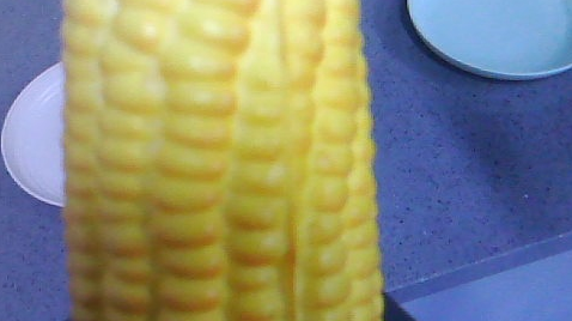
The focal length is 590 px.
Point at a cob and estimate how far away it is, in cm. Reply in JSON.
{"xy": [221, 209], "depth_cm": 7.6}
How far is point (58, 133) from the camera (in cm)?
59.9
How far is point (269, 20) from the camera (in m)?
0.075
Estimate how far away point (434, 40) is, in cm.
63.1
